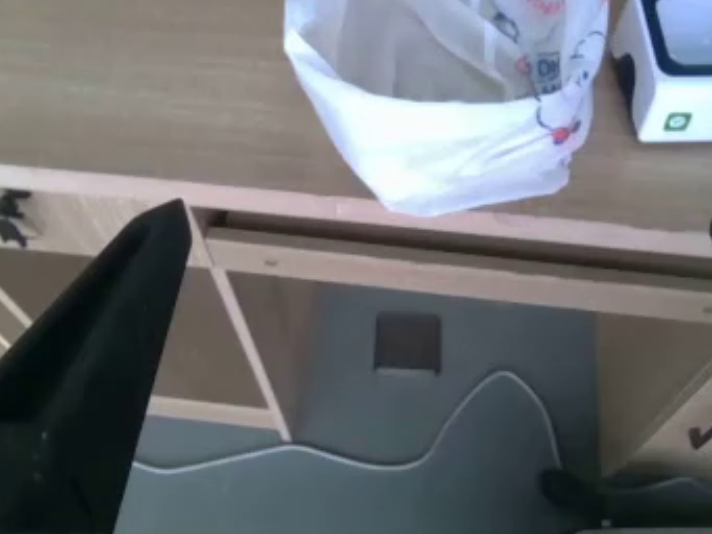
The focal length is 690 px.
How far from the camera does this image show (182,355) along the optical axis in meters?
1.048

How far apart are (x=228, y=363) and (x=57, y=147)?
577 mm

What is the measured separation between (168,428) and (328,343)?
290 millimetres

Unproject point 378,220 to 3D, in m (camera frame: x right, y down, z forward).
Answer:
(0.016, -0.032, 0.490)

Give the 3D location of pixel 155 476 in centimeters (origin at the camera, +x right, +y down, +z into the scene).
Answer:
(-30.5, 32.1, 107.5)

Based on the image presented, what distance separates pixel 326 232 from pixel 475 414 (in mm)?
620

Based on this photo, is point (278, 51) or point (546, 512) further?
point (546, 512)

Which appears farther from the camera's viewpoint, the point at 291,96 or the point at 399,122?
the point at 291,96

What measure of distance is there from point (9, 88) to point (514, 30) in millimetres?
403

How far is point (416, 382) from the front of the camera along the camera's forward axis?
1.138 metres

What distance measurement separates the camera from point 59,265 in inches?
33.61

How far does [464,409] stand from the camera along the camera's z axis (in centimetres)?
110.9

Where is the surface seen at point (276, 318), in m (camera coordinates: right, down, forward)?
(-0.100, 0.066, 0.881)

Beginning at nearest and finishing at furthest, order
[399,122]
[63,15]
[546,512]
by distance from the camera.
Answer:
[399,122]
[63,15]
[546,512]

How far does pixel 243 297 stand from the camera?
72.3 cm

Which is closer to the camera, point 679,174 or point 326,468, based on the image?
point 679,174

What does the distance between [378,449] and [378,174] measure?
745 millimetres

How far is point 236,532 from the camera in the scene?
102.6cm

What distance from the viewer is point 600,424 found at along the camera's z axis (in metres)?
1.066

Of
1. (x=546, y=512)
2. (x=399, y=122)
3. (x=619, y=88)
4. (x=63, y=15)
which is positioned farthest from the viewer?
(x=546, y=512)

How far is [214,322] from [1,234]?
0.518 metres

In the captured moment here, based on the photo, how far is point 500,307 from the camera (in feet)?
3.964

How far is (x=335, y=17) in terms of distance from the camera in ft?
1.590
